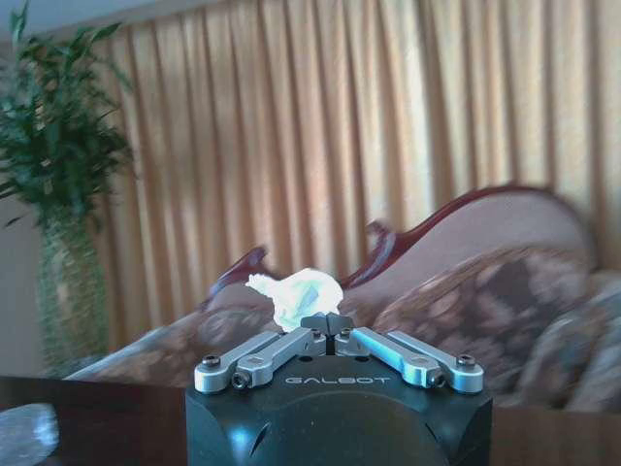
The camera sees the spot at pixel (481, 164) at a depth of two hundred two centimetres.
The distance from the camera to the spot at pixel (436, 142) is two hundred two centimetres.
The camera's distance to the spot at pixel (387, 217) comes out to two hundred eleven centimetres.
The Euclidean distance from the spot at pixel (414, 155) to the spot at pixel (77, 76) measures one hundred seventy-nine centimetres.
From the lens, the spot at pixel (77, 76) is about one hundred ninety-one centimetres away.
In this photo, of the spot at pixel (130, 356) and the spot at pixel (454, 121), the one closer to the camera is the spot at pixel (130, 356).
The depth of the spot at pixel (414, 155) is two hundred three centimetres.
